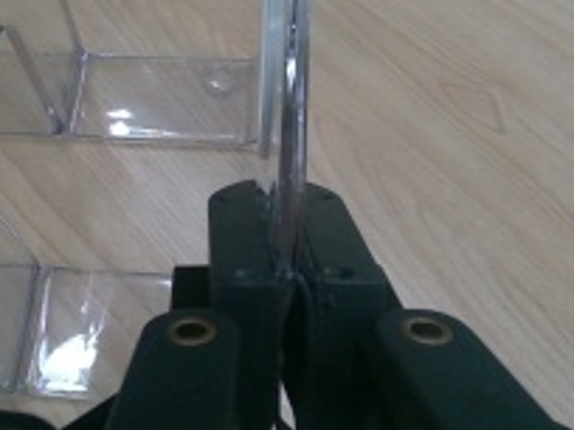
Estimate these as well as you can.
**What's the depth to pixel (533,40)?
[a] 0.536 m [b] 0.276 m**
b

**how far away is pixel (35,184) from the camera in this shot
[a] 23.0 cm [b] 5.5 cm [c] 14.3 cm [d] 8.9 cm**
a

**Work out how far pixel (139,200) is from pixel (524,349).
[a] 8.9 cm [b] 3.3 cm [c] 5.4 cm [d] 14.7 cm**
d

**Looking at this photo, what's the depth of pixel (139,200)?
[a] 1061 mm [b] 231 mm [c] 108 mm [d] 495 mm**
b

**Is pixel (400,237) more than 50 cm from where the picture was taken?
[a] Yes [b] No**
b

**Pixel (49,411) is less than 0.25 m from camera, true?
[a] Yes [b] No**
a

